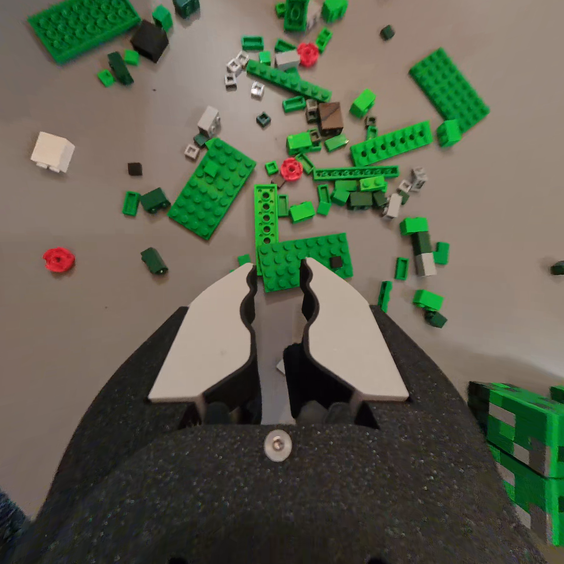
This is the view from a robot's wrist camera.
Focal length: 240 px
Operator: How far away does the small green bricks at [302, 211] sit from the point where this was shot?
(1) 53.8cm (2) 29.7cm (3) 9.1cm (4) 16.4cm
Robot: 4
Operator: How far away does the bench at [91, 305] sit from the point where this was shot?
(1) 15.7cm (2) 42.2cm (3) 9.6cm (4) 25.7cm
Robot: 1
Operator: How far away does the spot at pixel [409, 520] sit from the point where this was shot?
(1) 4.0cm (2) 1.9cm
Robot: 1
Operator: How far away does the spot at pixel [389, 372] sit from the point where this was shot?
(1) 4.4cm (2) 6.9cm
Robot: 2
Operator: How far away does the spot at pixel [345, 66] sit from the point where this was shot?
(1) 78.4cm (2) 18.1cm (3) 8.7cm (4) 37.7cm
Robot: 2
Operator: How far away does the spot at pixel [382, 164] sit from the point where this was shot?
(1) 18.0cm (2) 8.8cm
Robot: 1
